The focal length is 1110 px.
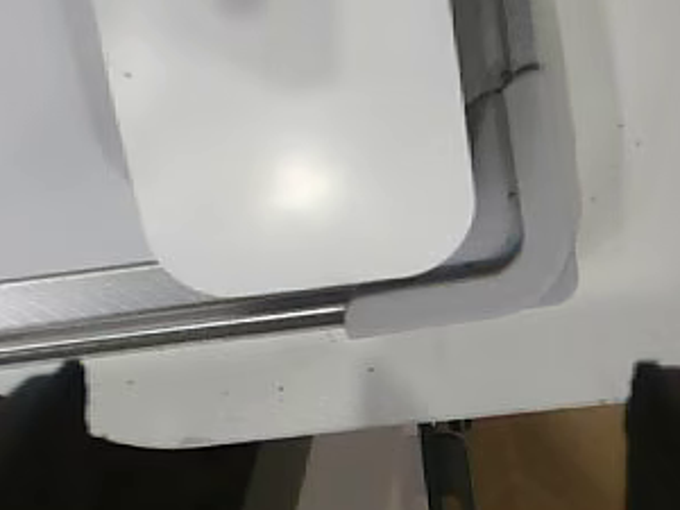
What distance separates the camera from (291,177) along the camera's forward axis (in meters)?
0.196

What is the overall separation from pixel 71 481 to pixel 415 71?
3.95 inches

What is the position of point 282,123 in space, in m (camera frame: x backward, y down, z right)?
(-0.193, -0.023, -0.010)

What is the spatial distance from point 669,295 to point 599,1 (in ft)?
0.212

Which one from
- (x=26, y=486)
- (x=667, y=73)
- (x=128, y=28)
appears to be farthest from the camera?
(x=667, y=73)

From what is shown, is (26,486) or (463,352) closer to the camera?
(26,486)

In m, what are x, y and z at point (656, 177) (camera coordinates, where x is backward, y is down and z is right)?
(-0.231, -0.016, 0.066)

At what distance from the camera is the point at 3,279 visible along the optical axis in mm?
240

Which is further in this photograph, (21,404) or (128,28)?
(128,28)

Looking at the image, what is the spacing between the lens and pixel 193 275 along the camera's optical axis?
0.205 metres

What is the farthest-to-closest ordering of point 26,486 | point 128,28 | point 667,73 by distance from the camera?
1. point 667,73
2. point 128,28
3. point 26,486

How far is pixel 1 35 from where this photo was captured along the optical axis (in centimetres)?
22.6

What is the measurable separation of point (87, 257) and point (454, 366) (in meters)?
0.083

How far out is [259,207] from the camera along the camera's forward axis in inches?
7.83

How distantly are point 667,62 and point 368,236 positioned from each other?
7.5 centimetres

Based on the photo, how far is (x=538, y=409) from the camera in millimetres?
247

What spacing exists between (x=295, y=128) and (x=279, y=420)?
0.279 ft

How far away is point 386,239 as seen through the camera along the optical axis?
20.0cm

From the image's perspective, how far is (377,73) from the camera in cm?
18.9

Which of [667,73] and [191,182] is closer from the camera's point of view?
[191,182]

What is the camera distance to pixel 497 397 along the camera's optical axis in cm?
24.7

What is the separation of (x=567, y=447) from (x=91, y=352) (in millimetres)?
687

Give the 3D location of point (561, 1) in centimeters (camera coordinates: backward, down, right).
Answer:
(-22.2, -5.1, 4.5)
